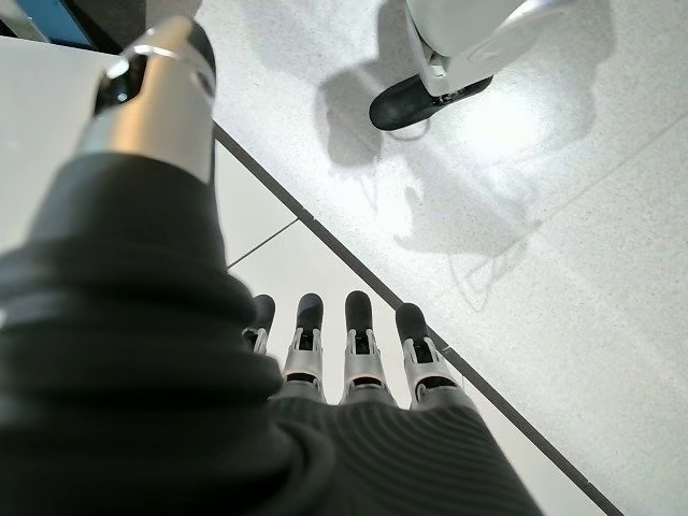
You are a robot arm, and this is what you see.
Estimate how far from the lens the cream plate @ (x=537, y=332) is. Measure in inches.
I can't spot any cream plate.
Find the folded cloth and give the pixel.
I don't see any folded cloth in this image.
